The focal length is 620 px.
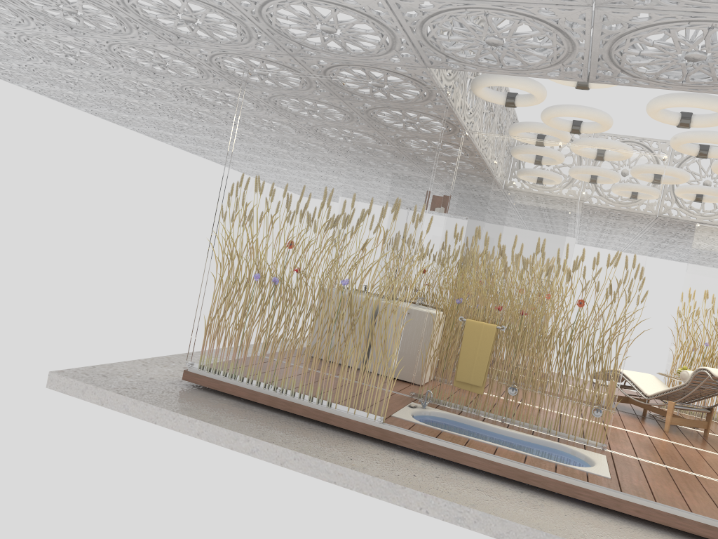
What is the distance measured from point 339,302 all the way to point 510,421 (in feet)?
6.69

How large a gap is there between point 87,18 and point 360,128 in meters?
2.66

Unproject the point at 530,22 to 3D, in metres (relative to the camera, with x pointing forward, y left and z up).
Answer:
(3.71, -1.02, 1.47)

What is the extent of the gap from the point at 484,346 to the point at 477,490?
171 cm

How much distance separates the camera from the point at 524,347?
18.5 ft

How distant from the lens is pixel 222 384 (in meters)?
5.24

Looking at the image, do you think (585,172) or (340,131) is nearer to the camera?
(340,131)

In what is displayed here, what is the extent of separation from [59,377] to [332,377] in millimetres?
2159

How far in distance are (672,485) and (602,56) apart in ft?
10.4

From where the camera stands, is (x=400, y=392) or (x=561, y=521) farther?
(x=400, y=392)

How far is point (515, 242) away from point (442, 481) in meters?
2.42

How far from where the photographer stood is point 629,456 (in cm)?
538

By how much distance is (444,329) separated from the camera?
5895mm

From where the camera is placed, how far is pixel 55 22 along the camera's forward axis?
18.9 feet

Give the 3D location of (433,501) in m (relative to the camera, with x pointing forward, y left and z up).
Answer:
(3.93, -0.47, -1.46)

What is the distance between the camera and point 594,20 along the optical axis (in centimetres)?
352

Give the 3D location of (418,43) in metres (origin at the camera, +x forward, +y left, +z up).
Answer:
(4.43, -0.42, 1.61)

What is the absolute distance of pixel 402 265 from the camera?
4765mm

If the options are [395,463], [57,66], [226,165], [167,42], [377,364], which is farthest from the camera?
[57,66]

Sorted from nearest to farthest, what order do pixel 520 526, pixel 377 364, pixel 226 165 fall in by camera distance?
pixel 520 526, pixel 377 364, pixel 226 165

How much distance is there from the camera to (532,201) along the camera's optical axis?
224 inches

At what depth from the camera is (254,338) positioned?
16.9 feet

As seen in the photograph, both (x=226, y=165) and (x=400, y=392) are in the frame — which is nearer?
(x=226, y=165)
